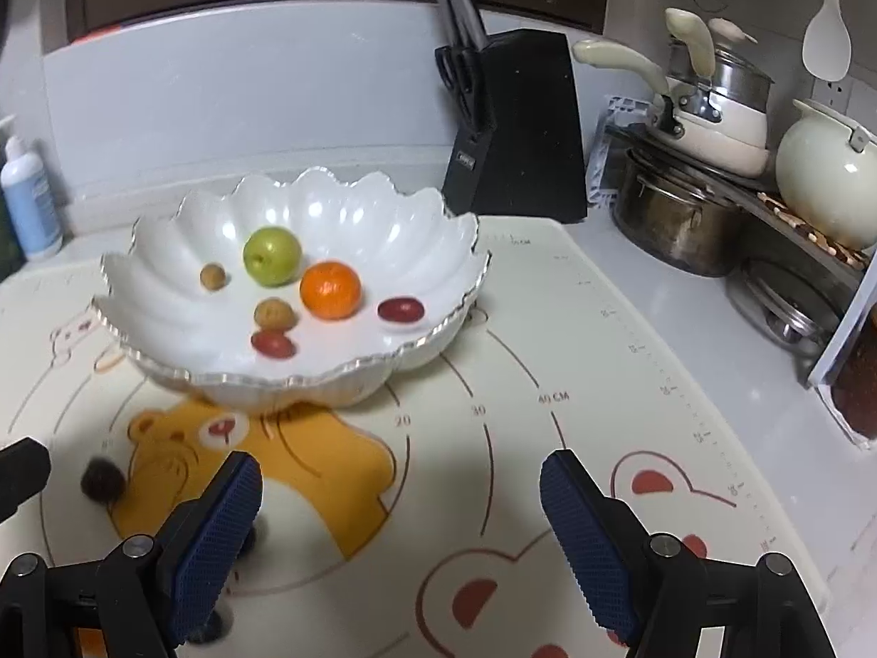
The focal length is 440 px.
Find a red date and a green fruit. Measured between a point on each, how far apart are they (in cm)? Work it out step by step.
Red date: at (269, 343), depth ≈ 28.2 cm
Green fruit: at (272, 253), depth ≈ 32.7 cm
Gap in the image plane ≈ 7.0 cm
Depth gap = 32.7 - 28.2 = 4.5 cm
Total distance = √(gap in the image plane² + depth gap²) = √(7.0² + 4.5²) = 8.3 cm
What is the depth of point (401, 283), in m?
0.360
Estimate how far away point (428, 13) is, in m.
0.410
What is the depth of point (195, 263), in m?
0.356
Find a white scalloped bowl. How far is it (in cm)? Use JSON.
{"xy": [189, 337], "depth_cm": 29.9}
